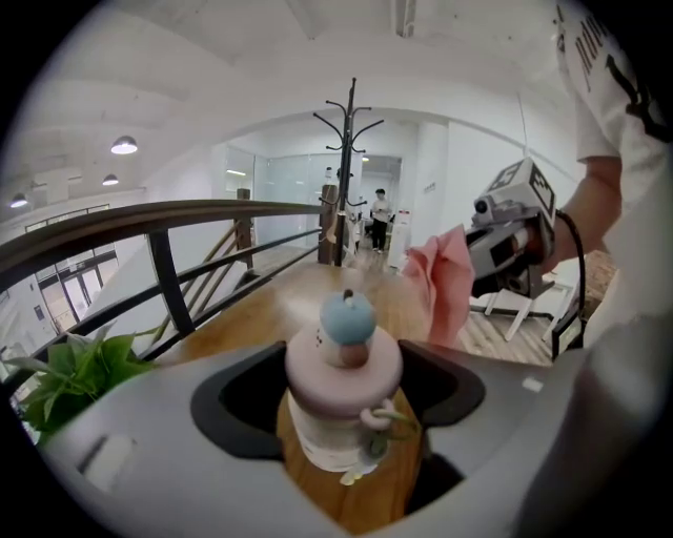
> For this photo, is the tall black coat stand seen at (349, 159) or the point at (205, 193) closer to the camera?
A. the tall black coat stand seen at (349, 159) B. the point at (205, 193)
A
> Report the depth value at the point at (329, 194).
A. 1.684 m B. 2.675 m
A
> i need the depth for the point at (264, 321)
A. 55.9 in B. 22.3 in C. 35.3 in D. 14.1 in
D
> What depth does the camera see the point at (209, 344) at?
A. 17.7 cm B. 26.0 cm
B
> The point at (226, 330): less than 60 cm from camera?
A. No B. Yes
B
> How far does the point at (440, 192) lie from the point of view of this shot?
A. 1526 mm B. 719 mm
A
